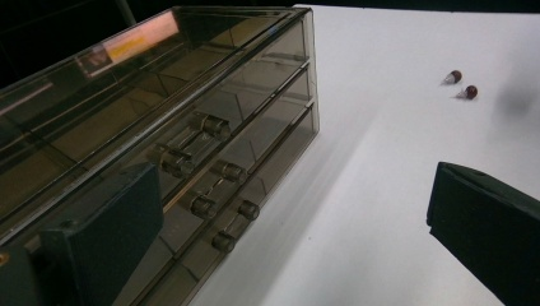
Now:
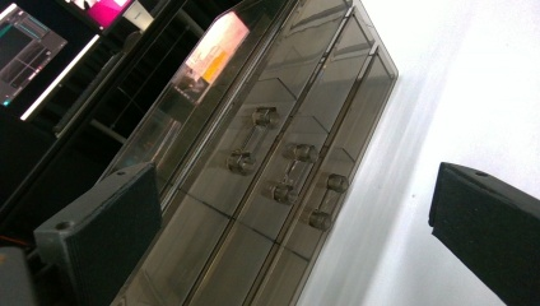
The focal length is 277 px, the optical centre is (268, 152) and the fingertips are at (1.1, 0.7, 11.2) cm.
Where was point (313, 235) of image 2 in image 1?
[211, 256]
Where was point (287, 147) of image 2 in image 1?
[218, 162]
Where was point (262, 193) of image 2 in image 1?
[181, 201]
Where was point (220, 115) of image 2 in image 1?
[174, 109]
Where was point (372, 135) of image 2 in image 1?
[286, 176]
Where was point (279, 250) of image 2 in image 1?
[175, 265]
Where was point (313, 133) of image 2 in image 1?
[245, 157]
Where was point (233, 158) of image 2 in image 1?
[173, 156]
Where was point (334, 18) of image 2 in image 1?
[293, 64]
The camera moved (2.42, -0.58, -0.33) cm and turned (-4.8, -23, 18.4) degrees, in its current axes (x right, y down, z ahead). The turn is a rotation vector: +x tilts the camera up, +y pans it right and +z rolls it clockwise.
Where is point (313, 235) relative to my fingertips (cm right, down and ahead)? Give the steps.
Match in image 1: (211, 256)
Lens distortion: small
With the camera's turn undone = (211, 256) rotated by (4.8, 23, -18.4) degrees = (354, 227)
Shift in x = 354 - 313 = 41 px
Pixels from centre = 354 - 268 = 86 px
Depth = (focal length * move right - pixels from centre * move ahead) / shift = (277 * 2.42 - 86 * (-0.33)) / 41 = (670.34 - (-28.38)) / 41 = 698.72 / 41 = 17.0 cm
Right of the camera = (x - centre x) * depth / focal length = (313 - 268) * 17.0 / 277 = 2.8 cm
Down from the camera = (y - centre y) * depth / focal length = (235 - 152) * 17.0 / 277 = 5.1 cm
From the fingertips = (right, down, depth) - fingertips = (2.8, 5.1, 17.0) - (1.1, 0.7, 11.2) = (1.7, 4.4, 5.8) cm
If I closed now, would that point be between the fingertips? no
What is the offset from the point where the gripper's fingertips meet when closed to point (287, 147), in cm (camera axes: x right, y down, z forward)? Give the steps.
Match in image 1: (218, 162)
Lens distortion: small
With the camera's turn undone = (218, 162) rotated by (4.8, 23, -18.4) degrees = (331, 136)
Shift in x = 331 - 287 = 44 px
Pixels from centre = 331 - 268 = 63 px
Depth = (focal length * move right - pixels from centre * move ahead) / shift = (277 * 2.42 - 63 * (-0.33)) / 44 = (670.34 - (-20.79)) / 44 = 691.13 / 44 = 15.7 cm
Right of the camera = (x - centre x) * depth / focal length = (287 - 268) * 15.7 / 277 = 1.1 cm
Down from the camera = (y - centre y) * depth / focal length = (147 - 152) * 15.7 / 277 = -0.3 cm
From the fingertips = (right, down, depth) - fingertips = (1.1, -0.3, 15.7) - (1.1, 0.7, 11.2) = (0.0, -1.0, 4.5) cm
If I closed now, would that point be between the fingertips? no
